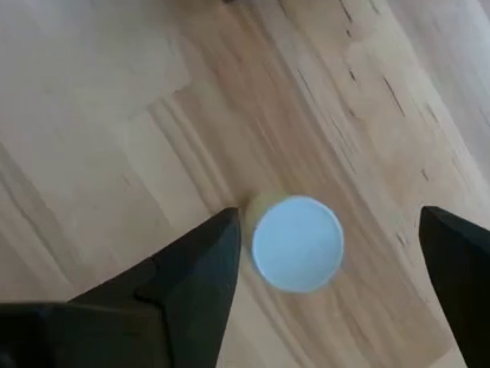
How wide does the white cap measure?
2.5 cm
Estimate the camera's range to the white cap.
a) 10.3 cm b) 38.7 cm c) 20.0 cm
a)
